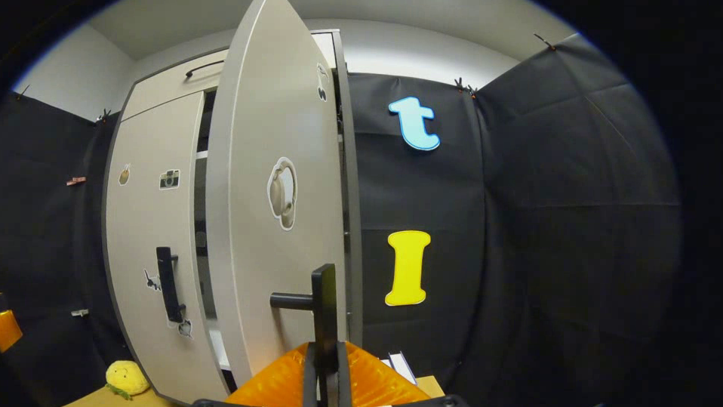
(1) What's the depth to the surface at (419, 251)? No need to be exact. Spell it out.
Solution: eighty-seven centimetres
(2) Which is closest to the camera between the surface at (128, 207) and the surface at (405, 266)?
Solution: the surface at (128, 207)
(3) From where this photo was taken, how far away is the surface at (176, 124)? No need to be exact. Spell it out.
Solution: thirty-four centimetres
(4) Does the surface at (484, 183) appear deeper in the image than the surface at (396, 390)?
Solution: yes
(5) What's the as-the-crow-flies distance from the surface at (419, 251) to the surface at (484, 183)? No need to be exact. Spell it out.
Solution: forty-five centimetres
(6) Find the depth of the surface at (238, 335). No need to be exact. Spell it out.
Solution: nine centimetres
